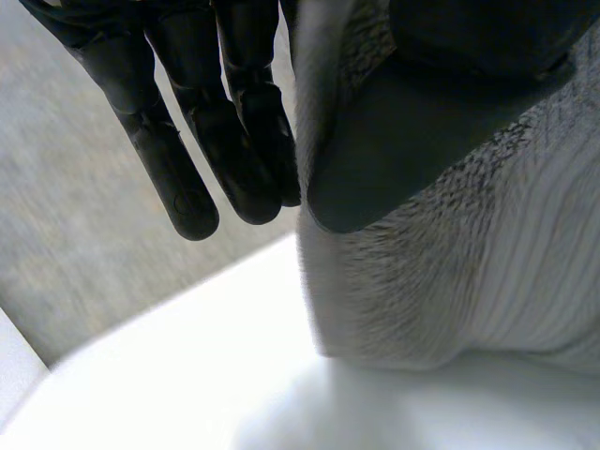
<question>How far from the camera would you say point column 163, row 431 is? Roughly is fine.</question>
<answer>about 27 centimetres</answer>
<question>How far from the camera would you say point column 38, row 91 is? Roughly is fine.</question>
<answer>about 51 centimetres</answer>
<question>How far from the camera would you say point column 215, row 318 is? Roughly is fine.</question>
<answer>about 42 centimetres</answer>
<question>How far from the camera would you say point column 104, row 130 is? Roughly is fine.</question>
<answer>about 54 centimetres</answer>
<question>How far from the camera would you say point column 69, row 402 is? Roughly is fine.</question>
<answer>about 40 centimetres</answer>
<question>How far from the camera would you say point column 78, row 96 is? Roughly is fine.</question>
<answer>about 52 centimetres</answer>
